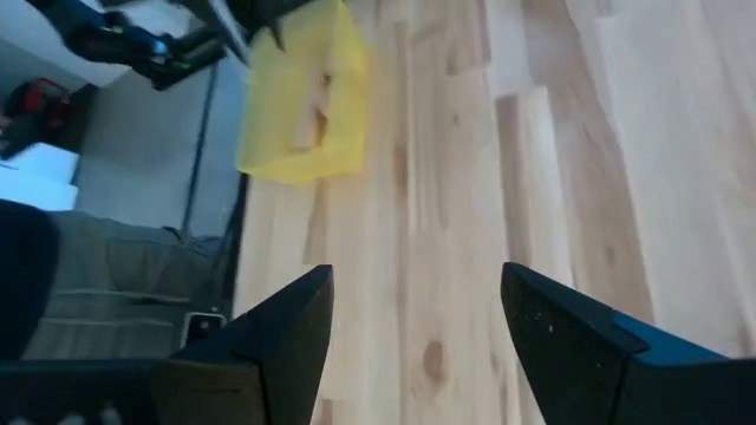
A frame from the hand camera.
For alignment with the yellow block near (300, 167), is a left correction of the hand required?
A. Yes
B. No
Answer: A
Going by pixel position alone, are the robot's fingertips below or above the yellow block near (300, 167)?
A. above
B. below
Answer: B
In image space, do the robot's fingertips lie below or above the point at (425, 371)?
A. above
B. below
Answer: A
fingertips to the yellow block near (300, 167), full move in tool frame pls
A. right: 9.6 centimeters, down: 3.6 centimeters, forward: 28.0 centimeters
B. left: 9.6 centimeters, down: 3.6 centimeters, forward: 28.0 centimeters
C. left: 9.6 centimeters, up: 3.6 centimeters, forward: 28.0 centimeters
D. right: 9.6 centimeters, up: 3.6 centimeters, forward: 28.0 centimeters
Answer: B
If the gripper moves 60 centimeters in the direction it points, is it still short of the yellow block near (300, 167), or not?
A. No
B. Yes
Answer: A
